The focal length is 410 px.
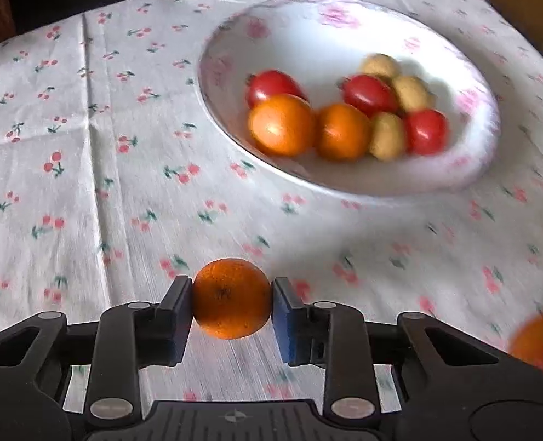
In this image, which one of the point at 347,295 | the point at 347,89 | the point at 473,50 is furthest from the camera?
the point at 473,50

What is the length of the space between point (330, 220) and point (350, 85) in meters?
0.082

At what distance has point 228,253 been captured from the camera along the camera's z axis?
197 mm

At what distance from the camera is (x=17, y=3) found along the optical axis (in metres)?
0.297

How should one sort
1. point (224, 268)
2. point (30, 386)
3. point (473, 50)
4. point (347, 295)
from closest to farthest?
point (30, 386) → point (224, 268) → point (347, 295) → point (473, 50)

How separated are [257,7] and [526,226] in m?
0.229

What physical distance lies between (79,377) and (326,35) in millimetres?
268

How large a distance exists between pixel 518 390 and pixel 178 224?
17.2cm

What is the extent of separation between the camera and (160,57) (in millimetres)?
274

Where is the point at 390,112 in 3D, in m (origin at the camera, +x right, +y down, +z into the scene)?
(0.070, -0.061, 0.225)

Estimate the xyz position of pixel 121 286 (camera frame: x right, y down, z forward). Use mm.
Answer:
(-70, 32, 181)

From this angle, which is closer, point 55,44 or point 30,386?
point 30,386

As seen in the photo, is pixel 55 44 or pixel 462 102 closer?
pixel 462 102

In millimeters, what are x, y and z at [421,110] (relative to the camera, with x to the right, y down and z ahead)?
(86, -60, 215)

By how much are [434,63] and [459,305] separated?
0.557 ft

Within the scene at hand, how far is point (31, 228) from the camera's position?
0.191 m

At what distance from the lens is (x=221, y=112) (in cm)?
20.6

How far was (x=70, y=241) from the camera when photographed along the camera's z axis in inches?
7.51

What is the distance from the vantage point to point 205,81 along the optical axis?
215 millimetres

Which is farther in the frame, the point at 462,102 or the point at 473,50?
the point at 473,50

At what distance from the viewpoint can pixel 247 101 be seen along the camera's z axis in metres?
0.222

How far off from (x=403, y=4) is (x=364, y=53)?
0.381 feet

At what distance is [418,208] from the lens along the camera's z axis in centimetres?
21.9
